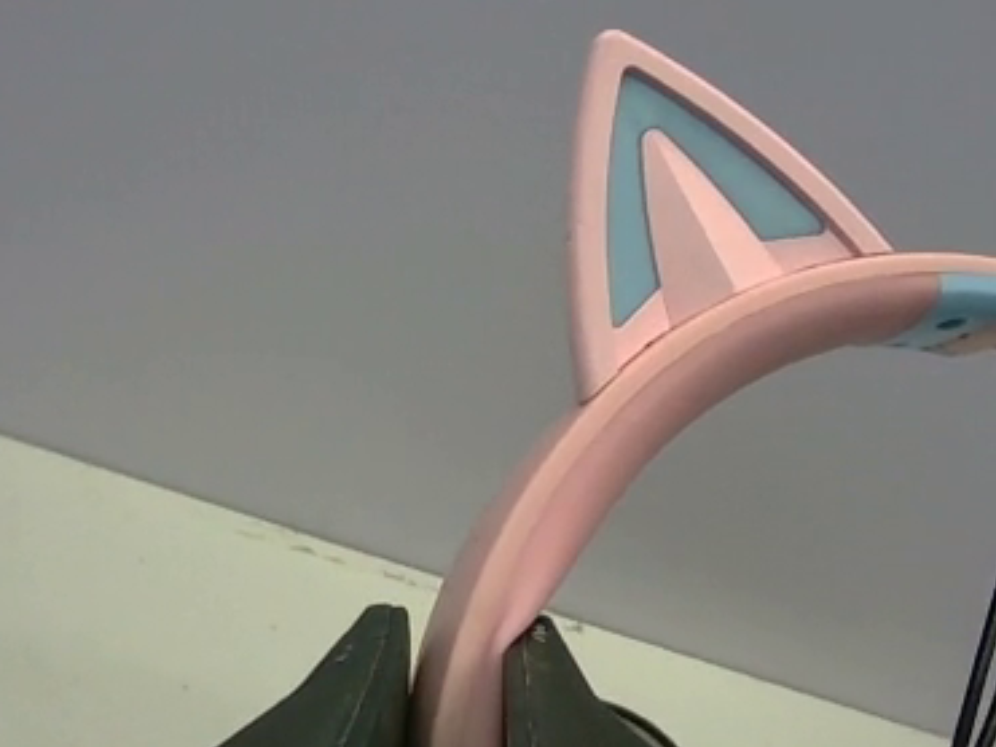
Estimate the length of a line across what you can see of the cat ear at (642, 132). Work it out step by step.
Actual size ~ 3.9 cm
Edges: (599, 42), (722, 296)
Apparent size = sqrt((722 - 599)**2 + (296 - 42)**2) = 282 px
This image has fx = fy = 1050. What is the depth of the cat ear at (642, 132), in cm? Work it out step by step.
Distance = focal length * actual size / apparent size = 1050 * 3.9 / 282 = 14.5 cm
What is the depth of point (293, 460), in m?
0.779
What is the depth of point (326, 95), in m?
0.592
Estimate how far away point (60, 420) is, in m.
0.766
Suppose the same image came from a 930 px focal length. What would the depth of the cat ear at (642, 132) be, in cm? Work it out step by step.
Distance = focal length * actual size / apparent size = 930 * 3.9 / 282 = 12.9 cm
